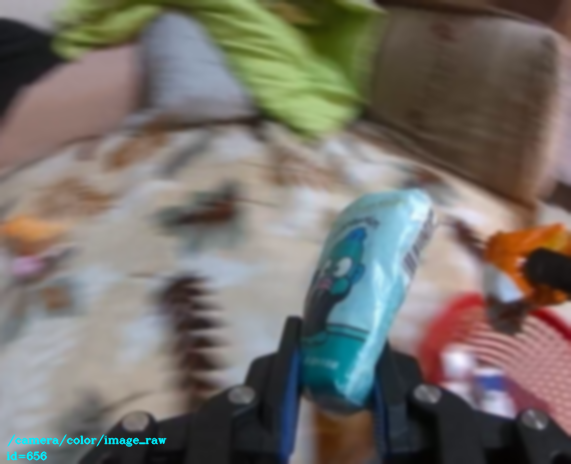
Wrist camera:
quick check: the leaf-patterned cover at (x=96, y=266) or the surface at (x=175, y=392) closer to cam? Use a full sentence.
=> The leaf-patterned cover at (x=96, y=266) and the surface at (x=175, y=392) differ in depth, and the closer of them is the surface at (x=175, y=392).
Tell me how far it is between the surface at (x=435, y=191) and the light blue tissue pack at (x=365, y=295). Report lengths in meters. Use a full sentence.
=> The distance separating the surface at (x=435, y=191) and the light blue tissue pack at (x=365, y=295) is roughly 0.479 m.
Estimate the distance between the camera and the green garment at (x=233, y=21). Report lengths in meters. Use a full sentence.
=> The camera is separated from the green garment at (x=233, y=21) by 0.645 m.
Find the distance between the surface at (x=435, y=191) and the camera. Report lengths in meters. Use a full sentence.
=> The distance between the lens and the surface at (x=435, y=191) is 0.516 m.
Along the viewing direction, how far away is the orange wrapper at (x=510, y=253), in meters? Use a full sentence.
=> Seen from the camera, the orange wrapper at (x=510, y=253) lies at a depth of 0.171 m.
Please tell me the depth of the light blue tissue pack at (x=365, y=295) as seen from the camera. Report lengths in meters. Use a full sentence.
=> The distance from the camera to the light blue tissue pack at (x=365, y=295) is 0.094 m.
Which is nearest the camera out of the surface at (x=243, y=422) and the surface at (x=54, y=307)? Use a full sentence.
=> When the surface at (x=243, y=422) and the surface at (x=54, y=307) are compared by distance to the camera, the closer is the surface at (x=243, y=422).
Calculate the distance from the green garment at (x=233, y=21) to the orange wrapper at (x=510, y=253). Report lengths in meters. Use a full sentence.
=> Taking depth into account, the green garment at (x=233, y=21) and the orange wrapper at (x=510, y=253) are 0.705 m apart.
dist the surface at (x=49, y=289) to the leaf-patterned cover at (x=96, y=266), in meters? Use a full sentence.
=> The real-world distance between the surface at (x=49, y=289) and the leaf-patterned cover at (x=96, y=266) is approximately 0.061 m.
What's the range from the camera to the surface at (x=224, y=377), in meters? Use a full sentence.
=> The camera sees the surface at (x=224, y=377) at a depth of 0.249 m.
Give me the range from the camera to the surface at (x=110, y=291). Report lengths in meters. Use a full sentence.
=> The surface at (x=110, y=291) appears at a camera distance of 0.313 m.
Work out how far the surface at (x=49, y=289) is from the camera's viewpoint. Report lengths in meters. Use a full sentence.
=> From the viewpoint of this photo, the surface at (x=49, y=289) is 0.305 m away.
